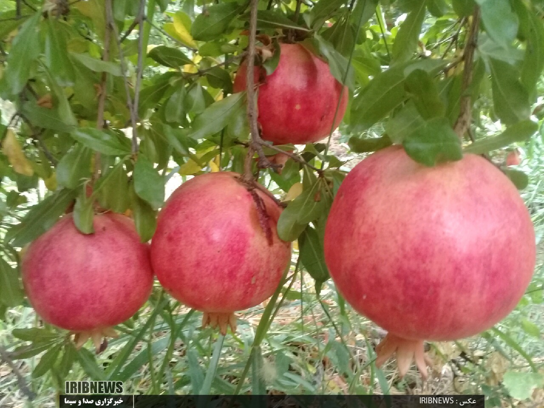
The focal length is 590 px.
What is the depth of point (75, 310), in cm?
35.3
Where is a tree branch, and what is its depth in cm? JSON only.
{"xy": [467, 77], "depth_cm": 28.6}
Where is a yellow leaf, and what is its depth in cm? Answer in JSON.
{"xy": [183, 31], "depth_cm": 52.1}
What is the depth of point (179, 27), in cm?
51.6
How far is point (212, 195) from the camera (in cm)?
35.5
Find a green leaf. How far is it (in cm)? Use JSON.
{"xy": [504, 137], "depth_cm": 28.3}
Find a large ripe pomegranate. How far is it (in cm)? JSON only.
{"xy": [429, 249], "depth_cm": 26.4}
